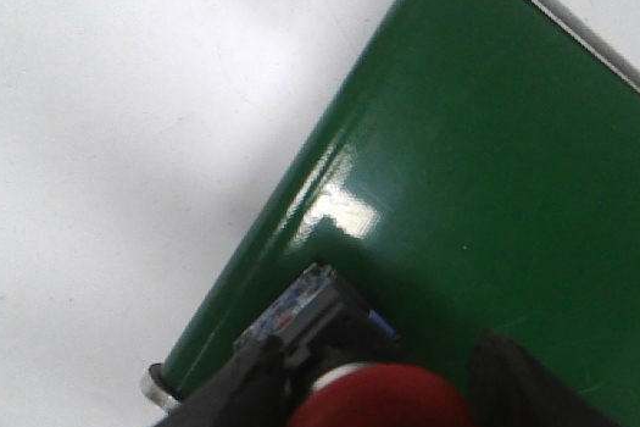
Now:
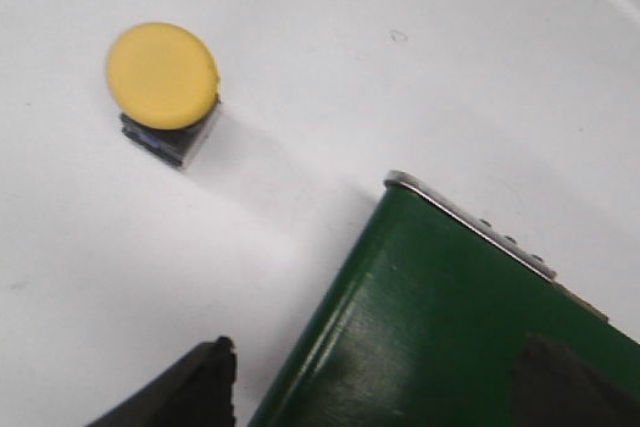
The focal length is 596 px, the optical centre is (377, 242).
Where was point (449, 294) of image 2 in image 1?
[502, 103]
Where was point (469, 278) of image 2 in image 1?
[532, 82]
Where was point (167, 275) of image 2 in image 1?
[124, 72]
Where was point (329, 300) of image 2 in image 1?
[338, 102]
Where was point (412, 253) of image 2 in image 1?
[456, 39]
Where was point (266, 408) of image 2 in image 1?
[251, 241]
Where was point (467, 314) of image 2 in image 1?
[524, 131]
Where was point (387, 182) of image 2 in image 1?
out of view
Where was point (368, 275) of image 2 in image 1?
[393, 67]
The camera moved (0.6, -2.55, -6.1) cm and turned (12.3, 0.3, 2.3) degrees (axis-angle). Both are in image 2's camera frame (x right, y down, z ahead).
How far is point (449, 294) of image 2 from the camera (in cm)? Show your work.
Match in image 1: (502, 103)
Lens distortion: small
With the camera's turn undone = (502, 103) rotated by (-12.3, -0.3, -2.3) degrees = (492, 229)
Parallax in y = 229 − 294 = -65 px
Pixels from centre = 229 − 242 = -13 px
Depth = (focal length × move down − pixels from centre × move ahead) / parallax = (596 × (-2.55) − (-13) × (-6.1)) / (-65) = (-1519.8 − 79.3) / (-65) = -1599.1 / (-65) = 24.6 cm
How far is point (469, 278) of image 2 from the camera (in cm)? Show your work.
Match in image 1: (532, 82)
Lens distortion: small
With the camera's turn undone = (532, 82) rotated by (-12.3, -0.3, -2.3) degrees = (520, 208)
Parallax in y = 208 − 278 = -70 px
Pixels from centre = 208 − 242 = -34 px
Depth = (focal length × move down − pixels from centre × move ahead) / parallax = (596 × (-2.55) − (-34) × (-6.1)) / (-70) = (-1519.8 − 207.4) / (-70) = -1727.2 / (-70) = 24.7 cm
